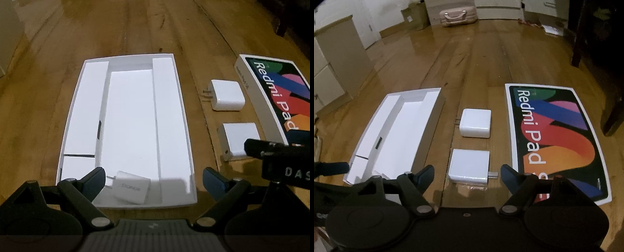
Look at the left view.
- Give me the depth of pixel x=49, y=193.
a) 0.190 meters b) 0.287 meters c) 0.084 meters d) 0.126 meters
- c
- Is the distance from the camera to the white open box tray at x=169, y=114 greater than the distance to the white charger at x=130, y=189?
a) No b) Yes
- b
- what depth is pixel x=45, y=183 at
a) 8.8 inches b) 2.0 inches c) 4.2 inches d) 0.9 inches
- a
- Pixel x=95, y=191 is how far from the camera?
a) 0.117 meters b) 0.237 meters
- a
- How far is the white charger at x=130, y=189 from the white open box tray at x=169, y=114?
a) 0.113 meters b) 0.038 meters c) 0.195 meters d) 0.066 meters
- a
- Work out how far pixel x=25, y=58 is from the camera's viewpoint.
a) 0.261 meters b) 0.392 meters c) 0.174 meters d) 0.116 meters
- b
